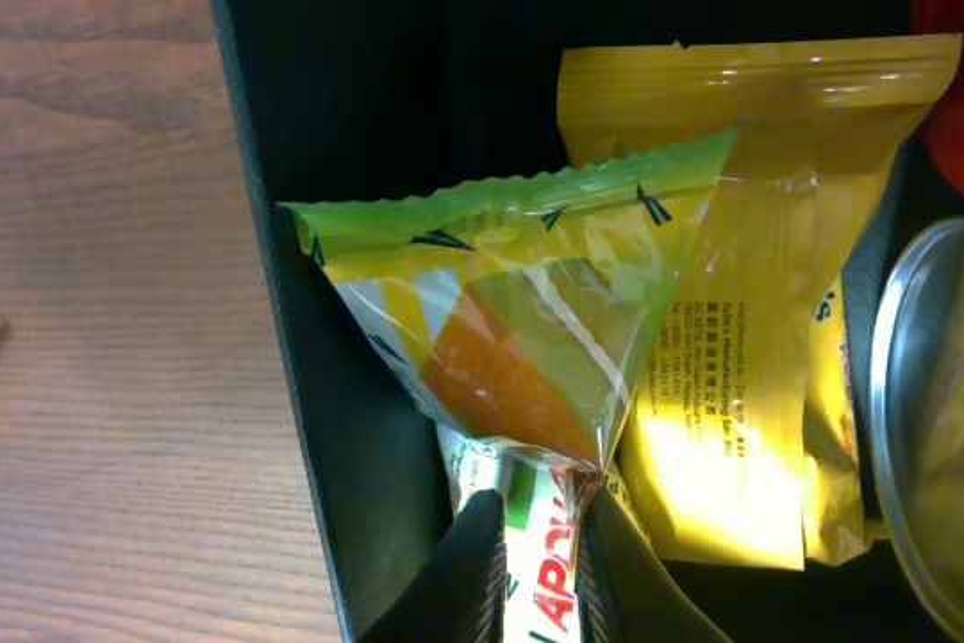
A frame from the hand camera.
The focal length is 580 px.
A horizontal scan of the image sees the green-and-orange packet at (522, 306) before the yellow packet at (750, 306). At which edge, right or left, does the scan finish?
right

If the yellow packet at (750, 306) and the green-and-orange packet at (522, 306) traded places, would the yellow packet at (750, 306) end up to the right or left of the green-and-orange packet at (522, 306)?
left

